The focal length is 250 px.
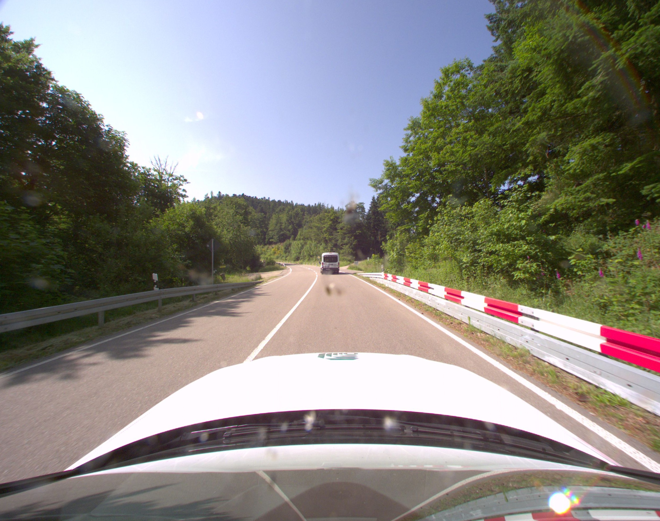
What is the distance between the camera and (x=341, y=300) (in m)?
9.32

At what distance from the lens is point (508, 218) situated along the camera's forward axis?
773 cm

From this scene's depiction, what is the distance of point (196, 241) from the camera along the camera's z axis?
2312cm

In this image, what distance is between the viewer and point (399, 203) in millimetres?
18291

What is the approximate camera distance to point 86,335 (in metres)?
5.67

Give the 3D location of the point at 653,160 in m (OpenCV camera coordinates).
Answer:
(7.16, -2.18, 5.54)

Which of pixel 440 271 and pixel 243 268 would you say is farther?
pixel 243 268

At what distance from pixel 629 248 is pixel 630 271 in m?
2.06

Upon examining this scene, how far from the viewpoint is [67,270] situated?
704 cm

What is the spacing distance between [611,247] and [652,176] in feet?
5.55

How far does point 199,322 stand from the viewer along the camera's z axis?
661 cm

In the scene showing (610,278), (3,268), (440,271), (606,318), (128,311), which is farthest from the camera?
(440,271)

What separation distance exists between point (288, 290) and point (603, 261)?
11.6 meters

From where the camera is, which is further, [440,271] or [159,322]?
[440,271]

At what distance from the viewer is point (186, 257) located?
76.2 feet

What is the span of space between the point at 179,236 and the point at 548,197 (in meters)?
26.1

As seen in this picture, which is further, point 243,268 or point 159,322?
point 243,268

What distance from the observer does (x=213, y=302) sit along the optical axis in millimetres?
9993

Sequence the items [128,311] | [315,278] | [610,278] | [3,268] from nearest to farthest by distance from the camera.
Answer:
[610,278] < [3,268] < [128,311] < [315,278]

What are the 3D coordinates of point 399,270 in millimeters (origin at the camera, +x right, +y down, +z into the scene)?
(4839, 810, 18521)

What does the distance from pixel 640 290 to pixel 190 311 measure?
11060 mm

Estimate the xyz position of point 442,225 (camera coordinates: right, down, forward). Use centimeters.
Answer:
(645, -200, 1480)

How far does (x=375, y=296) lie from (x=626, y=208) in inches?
299
